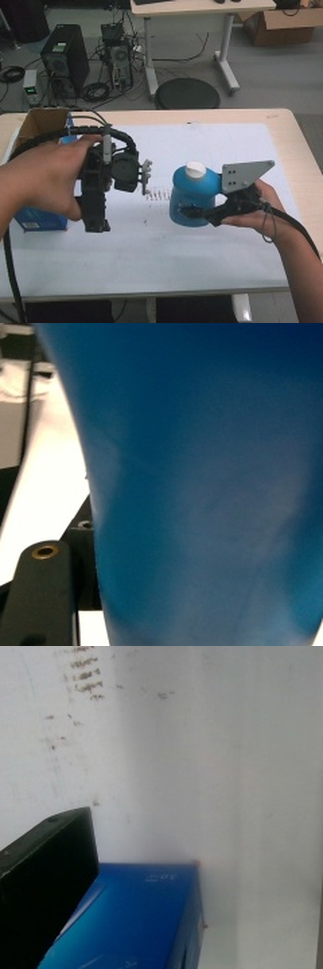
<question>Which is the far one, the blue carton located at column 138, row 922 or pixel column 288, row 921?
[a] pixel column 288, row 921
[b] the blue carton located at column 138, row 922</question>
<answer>a</answer>
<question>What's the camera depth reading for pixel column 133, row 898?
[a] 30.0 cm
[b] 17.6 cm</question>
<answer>a</answer>
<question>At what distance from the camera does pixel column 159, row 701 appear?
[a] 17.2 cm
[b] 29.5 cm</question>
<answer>b</answer>
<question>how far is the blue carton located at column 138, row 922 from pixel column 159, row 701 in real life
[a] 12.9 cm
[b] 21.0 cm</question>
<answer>b</answer>
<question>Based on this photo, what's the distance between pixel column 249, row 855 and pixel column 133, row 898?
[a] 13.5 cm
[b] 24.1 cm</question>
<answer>a</answer>
